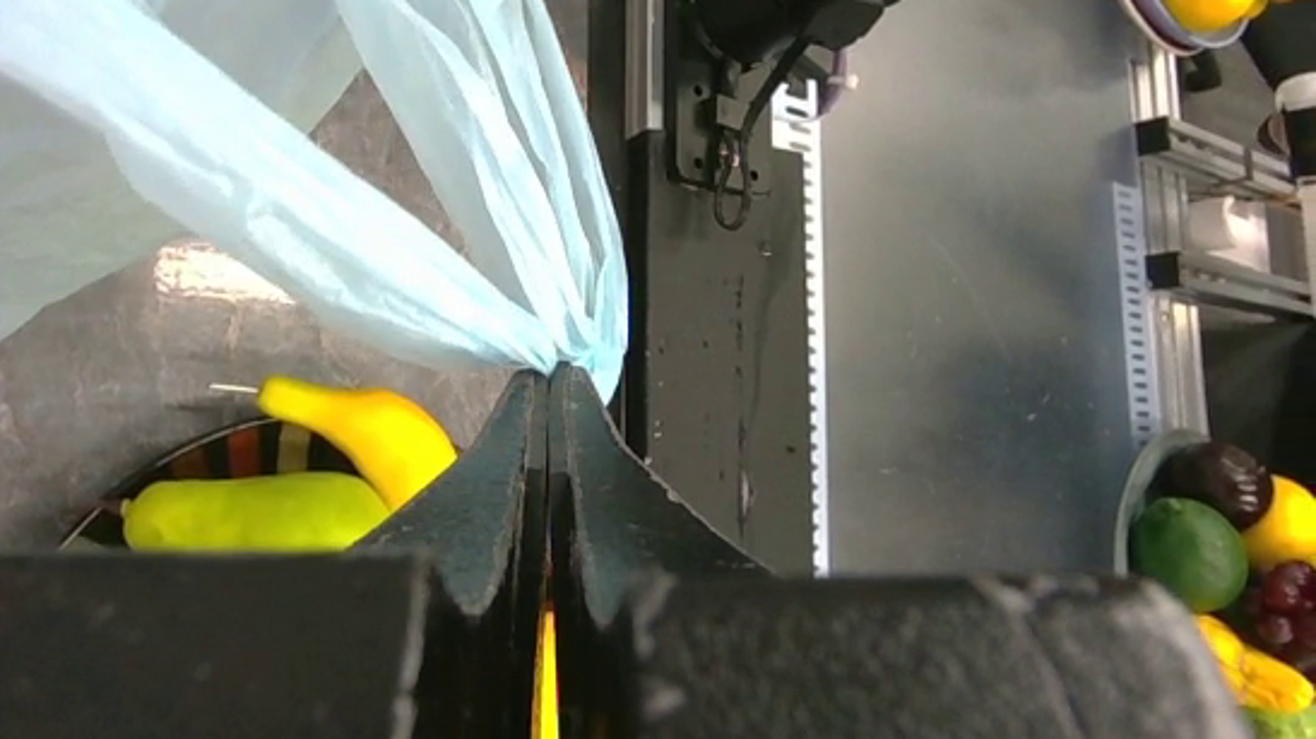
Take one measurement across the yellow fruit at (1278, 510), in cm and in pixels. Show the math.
Physical size ≈ 6.1 cm
Opposite edges: (1278, 477), (1278, 562)
Size in the image = 562 - 477 = 85 px
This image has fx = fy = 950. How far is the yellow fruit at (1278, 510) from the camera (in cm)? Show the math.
Depth = focal length * physical size / size in the image = 950 * 6.1 / 85 = 68.2 cm
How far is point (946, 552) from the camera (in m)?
0.574
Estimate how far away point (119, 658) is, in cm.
3.1
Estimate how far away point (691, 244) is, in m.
0.496
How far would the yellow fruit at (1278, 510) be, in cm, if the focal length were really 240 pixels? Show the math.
Depth = focal length * physical size / size in the image = 240 * 6.1 / 85 = 17.2 cm
